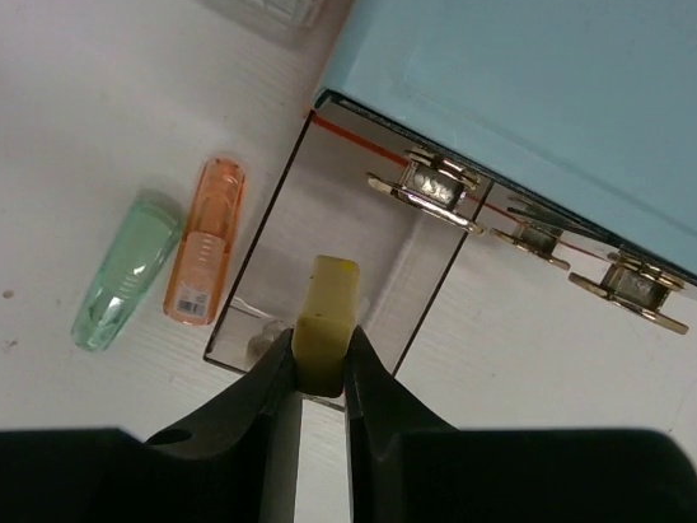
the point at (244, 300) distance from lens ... 27.0 centimetres
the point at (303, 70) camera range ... 24.8 centimetres
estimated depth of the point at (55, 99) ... 23.6 centimetres
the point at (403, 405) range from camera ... 8.7 centimetres
